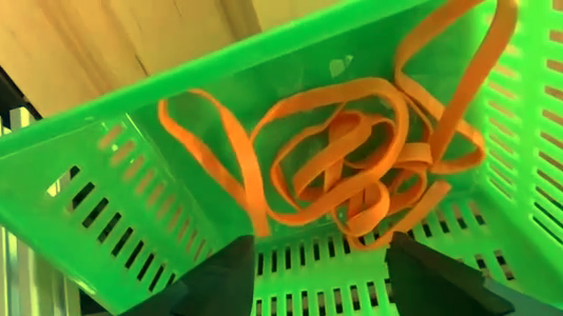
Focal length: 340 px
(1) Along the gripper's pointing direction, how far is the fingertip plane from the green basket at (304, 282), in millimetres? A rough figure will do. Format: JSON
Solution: {"result_mm": 30}
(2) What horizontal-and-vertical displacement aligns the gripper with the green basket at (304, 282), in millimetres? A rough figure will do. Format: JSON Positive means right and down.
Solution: {"right_mm": -6, "down_mm": 35}
